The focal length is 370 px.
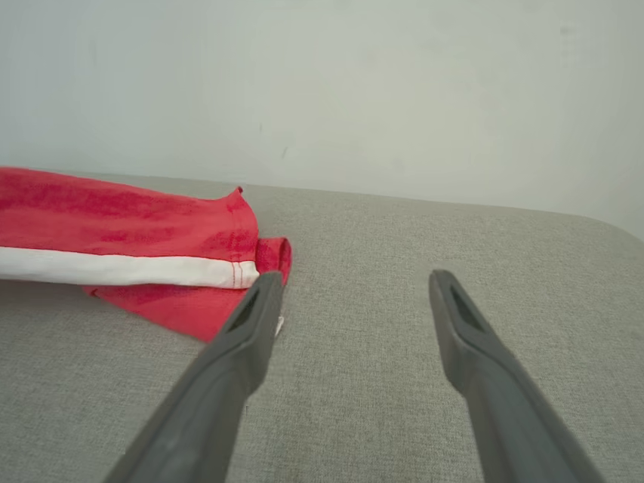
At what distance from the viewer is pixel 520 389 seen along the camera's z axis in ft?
0.219

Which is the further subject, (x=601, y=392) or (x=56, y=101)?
(x=56, y=101)

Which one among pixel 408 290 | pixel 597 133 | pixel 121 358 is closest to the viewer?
pixel 121 358

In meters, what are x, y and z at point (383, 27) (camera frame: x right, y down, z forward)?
(0.081, -0.282, 0.476)

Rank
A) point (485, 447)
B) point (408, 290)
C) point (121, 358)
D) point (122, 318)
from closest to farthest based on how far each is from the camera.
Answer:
point (485, 447), point (121, 358), point (122, 318), point (408, 290)

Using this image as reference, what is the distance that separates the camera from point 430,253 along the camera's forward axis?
0.329 metres

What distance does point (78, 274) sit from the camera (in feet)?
0.784

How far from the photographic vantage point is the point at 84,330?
0.249 metres

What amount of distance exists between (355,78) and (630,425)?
482 mm

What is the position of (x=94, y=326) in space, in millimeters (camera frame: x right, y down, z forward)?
(-145, 54, 252)

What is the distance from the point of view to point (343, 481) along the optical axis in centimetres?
17.8

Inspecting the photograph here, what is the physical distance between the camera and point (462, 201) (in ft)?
1.895

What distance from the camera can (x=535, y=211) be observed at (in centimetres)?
42.9

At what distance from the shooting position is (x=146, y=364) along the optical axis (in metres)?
0.229

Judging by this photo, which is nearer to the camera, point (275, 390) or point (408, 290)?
point (275, 390)

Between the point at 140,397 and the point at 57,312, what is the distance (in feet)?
0.320

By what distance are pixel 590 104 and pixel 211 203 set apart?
0.526 m

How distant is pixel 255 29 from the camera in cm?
50.0

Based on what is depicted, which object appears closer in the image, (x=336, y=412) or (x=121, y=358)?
(x=336, y=412)

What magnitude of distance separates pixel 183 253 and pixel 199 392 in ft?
0.680

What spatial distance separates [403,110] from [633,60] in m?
0.320

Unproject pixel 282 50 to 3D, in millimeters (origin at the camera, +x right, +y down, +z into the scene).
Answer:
(-53, -259, 509)

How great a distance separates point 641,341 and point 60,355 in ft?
1.289
